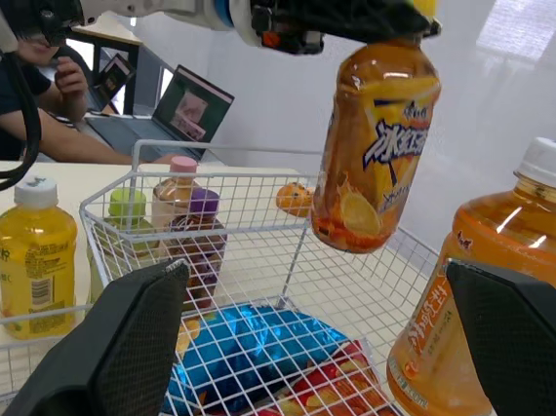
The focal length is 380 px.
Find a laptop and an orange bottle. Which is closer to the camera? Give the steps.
Laptop: pixel (189, 112), depth ≈ 123.1 cm
Orange bottle: pixel (387, 85), depth ≈ 19.1 cm
Comparison: 19.1 < 123.1
Closer: orange bottle
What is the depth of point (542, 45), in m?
0.653
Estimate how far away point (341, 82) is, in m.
0.204
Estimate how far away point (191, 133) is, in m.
1.216
